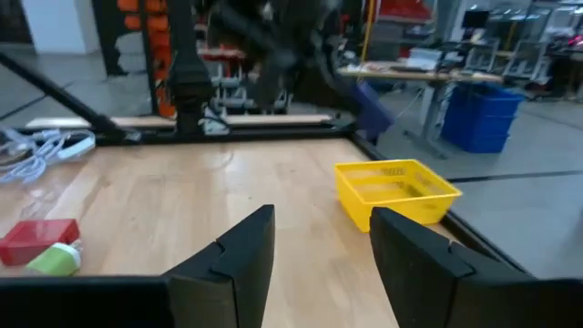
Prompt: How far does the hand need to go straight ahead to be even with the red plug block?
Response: Roughly 17.3 cm.

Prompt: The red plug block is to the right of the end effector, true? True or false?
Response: False.

